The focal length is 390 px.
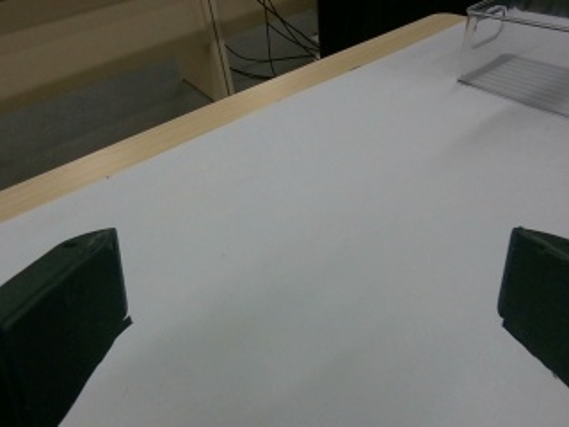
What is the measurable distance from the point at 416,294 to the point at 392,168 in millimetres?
128

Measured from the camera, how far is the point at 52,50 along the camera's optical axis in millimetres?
1322

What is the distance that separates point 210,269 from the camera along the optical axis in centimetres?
26.7

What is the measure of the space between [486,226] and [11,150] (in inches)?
84.50

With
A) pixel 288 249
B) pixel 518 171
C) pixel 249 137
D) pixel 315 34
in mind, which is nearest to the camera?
pixel 288 249

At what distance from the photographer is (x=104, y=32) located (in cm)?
138.0

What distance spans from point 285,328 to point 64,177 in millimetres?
322

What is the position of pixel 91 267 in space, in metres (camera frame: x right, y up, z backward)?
(-0.038, -0.011, -0.075)

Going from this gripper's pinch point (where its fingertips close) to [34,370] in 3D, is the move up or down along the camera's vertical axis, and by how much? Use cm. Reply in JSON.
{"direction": "down", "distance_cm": 1.8}

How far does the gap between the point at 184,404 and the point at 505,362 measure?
0.554 ft

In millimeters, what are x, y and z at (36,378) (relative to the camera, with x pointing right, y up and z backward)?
(-40, -26, -60)

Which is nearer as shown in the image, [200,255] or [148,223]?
[200,255]

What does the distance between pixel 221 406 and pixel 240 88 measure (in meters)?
1.920

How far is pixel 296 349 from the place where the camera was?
0.217 meters

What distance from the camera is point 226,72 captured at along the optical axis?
1736 mm

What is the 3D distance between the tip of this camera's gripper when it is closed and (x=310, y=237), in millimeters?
167

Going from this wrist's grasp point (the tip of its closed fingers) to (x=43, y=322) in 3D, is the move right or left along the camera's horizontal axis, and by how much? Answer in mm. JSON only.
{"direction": "left", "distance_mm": 48}

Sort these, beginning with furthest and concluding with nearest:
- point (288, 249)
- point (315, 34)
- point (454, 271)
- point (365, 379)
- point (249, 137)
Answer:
point (315, 34) > point (249, 137) > point (288, 249) > point (454, 271) > point (365, 379)

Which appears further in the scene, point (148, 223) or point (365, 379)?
point (148, 223)

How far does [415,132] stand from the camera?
0.365 m

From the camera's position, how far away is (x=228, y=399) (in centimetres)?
20.0

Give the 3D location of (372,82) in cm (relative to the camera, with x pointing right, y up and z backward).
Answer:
(10.3, 15.4, -45.3)

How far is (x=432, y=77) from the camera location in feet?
1.460

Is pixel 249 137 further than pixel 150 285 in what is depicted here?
Yes

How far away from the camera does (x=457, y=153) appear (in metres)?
0.332

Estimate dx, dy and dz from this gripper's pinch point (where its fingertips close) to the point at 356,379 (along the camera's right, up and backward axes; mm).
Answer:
(28, -80, -88)
